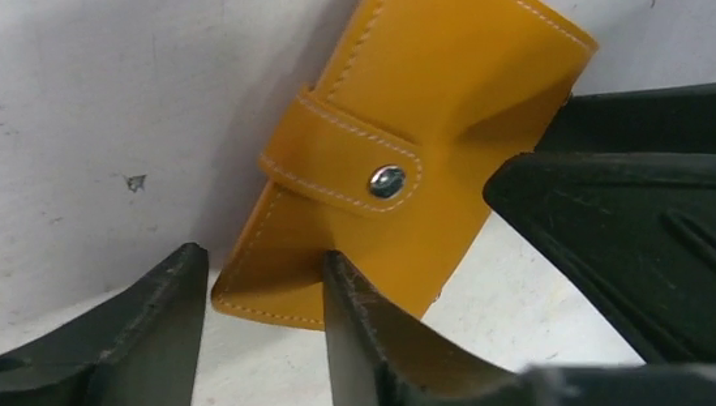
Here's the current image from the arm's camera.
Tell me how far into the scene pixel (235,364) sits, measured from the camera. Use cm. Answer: It's roughly 18.0 cm from the lens.
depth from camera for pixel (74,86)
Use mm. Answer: Roughly 112 mm.
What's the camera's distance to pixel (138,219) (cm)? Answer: 13.6 cm from the camera.
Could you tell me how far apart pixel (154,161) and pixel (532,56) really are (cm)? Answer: That's roughly 9.8 cm.
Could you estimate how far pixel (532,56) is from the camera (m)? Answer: Its depth is about 0.149 m.
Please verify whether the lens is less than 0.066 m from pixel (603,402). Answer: yes
